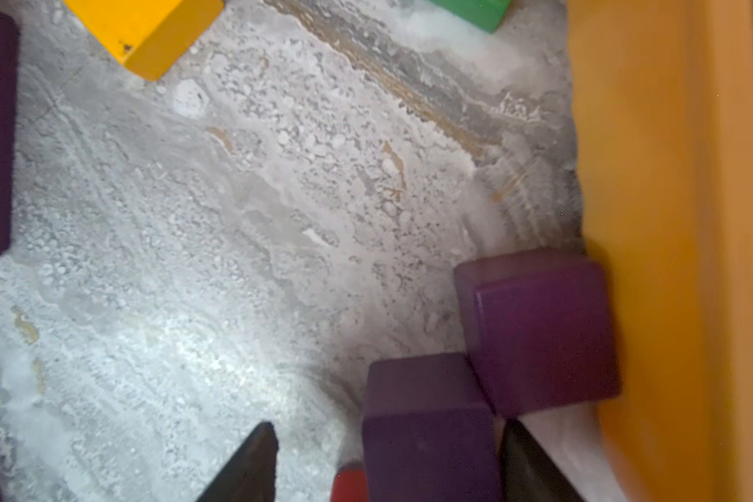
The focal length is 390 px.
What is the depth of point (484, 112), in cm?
11.3
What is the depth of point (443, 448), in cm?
8.7
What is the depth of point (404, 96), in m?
0.113
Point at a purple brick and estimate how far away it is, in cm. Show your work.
Pixel: (430, 458)
Endpoints: (364, 458), (495, 444)
Size in pixels = sqrt((495 - 364)^2 + (458 - 444)^2) = 132 px
Actual size ≈ 2.9 cm
Distance from the camera = focal length * actual size / size in pixels = 390 * 2.9 / 132 = 8.6 cm
